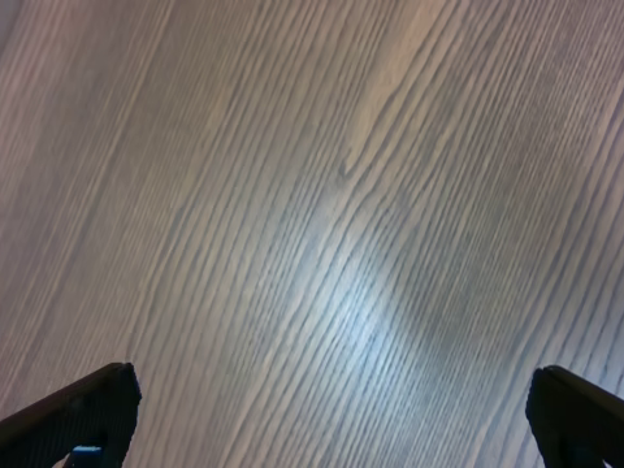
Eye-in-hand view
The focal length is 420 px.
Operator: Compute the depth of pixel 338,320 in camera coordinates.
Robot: 32.0 centimetres
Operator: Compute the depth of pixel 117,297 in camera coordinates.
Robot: 37.4 centimetres
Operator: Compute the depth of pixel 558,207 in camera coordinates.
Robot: 28.6 centimetres
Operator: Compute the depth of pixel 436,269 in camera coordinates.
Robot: 30.4 centimetres
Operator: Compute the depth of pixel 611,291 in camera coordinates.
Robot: 27.2 centimetres
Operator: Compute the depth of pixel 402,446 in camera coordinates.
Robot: 30.0 centimetres
